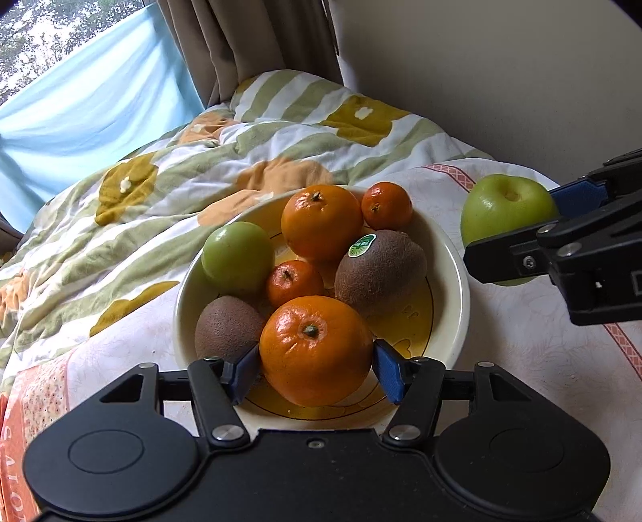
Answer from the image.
**The green apple located at (237,258) width? Tell me briefly.**
52 mm or so.

**What is the distance between the green apple located at (237,258) and the bowl located at (429,325), measured point to point? Tell me briefly.**
My estimate is 136 mm.

